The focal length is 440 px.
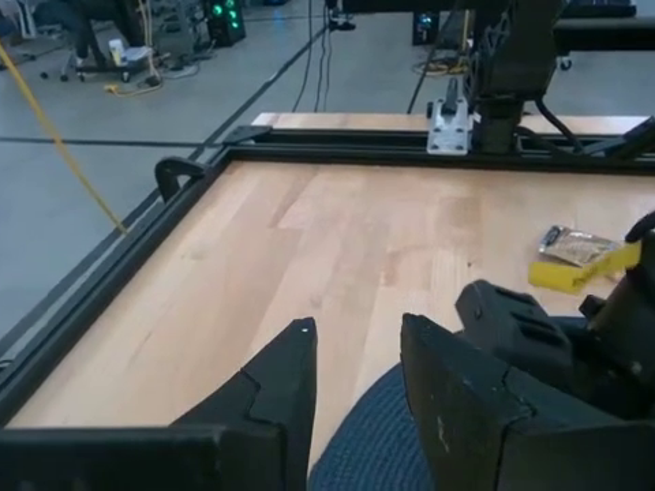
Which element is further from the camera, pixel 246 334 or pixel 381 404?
pixel 246 334

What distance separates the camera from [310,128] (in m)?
0.68

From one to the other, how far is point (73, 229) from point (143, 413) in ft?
6.91

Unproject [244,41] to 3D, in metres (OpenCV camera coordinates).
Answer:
(-0.908, -2.233, 4.813)

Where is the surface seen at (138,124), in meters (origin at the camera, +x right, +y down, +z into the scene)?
(-1.367, -0.872, 3.144)

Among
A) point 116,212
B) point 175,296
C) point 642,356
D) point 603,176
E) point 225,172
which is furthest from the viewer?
point 116,212

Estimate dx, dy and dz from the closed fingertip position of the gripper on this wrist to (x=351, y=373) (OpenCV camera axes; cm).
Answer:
(1.2, 7.8, 23.2)

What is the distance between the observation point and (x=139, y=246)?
1.555 ft

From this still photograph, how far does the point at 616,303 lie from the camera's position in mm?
213

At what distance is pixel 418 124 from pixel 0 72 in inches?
227.44

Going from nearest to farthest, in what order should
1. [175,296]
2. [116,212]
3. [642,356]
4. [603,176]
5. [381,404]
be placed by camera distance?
[642,356] → [381,404] → [175,296] → [603,176] → [116,212]

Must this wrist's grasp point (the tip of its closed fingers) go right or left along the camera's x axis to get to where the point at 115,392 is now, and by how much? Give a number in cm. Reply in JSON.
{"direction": "left", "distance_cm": 17.5}

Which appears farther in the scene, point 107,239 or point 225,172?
point 107,239

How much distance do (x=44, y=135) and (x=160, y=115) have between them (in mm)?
843

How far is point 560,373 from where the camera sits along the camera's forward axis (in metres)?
0.18

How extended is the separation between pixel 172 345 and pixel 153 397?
0.05m

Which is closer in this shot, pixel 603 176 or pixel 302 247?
pixel 302 247

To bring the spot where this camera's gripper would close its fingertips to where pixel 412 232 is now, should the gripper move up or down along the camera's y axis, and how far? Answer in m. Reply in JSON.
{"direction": "up", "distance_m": 0.034}

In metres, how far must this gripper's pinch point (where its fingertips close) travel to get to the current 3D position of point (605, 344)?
0.16

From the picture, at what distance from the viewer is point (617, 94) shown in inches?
110.82

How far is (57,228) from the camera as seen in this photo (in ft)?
6.99

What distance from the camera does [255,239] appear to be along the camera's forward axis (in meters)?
0.49

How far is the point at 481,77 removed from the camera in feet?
1.68

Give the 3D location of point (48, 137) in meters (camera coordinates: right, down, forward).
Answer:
(-2.014, -0.783, 3.105)

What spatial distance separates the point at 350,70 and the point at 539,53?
3.28 metres

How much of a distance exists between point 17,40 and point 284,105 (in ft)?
12.67

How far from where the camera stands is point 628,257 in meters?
0.21
